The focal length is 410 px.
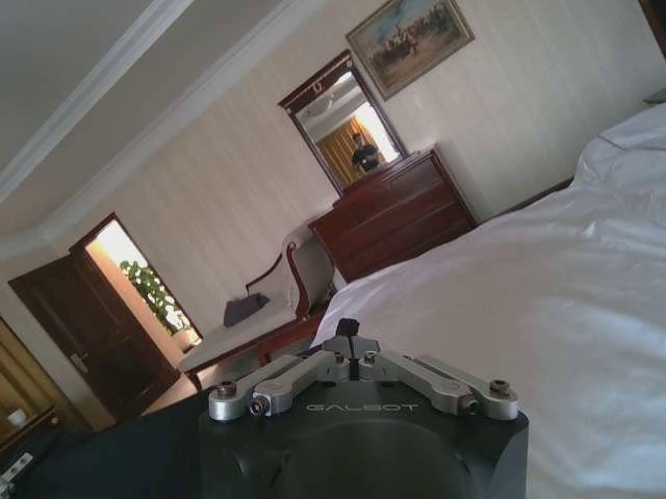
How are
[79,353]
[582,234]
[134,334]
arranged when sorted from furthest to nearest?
[134,334] > [79,353] > [582,234]

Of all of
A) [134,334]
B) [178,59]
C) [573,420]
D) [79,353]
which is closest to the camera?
[573,420]

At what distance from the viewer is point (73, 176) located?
3913mm

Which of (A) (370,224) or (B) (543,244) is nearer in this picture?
(B) (543,244)

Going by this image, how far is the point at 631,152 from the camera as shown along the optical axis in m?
1.07

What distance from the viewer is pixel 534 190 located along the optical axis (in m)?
3.25

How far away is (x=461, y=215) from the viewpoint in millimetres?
3018

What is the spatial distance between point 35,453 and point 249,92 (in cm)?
362.0

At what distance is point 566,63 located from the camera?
2.92 metres

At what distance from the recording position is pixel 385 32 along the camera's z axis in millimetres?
3159

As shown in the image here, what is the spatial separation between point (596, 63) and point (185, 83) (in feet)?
10.61

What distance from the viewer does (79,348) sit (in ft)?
14.35

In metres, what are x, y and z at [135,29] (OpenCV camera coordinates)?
(-1.266, -1.473, 2.658)

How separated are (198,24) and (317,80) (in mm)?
994

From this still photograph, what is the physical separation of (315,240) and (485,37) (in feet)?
6.68

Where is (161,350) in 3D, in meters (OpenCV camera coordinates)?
(-2.087, 1.230, 5.097)

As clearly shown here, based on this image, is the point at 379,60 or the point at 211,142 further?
the point at 211,142

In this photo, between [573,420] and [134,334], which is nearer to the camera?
[573,420]

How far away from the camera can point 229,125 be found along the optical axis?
148.85 inches

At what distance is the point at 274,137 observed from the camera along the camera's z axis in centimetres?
370.5

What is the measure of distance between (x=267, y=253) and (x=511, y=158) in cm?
236.9

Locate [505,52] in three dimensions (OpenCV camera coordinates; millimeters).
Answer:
(1310, -1489, 2999)

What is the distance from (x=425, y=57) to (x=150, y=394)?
452.8 centimetres
